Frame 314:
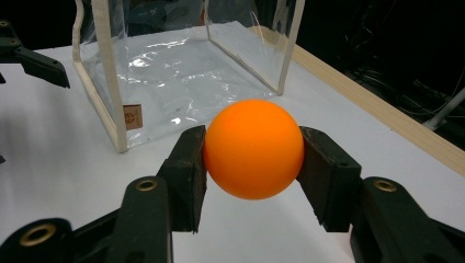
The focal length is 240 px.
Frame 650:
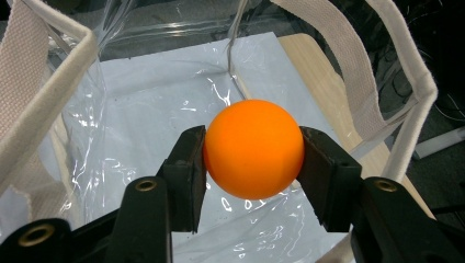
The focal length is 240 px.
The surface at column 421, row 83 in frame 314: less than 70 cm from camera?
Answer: no
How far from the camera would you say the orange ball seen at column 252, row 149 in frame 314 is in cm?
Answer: The distance between the lens and the orange ball seen at column 252, row 149 in frame 314 is 8.0 cm.
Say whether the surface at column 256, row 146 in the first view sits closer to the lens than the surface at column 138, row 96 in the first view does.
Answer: yes
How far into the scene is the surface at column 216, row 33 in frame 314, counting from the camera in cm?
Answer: The depth of the surface at column 216, row 33 in frame 314 is 49.4 cm.
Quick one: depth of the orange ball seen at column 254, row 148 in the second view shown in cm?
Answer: The orange ball seen at column 254, row 148 in the second view shown sits 8.3 cm from the camera.
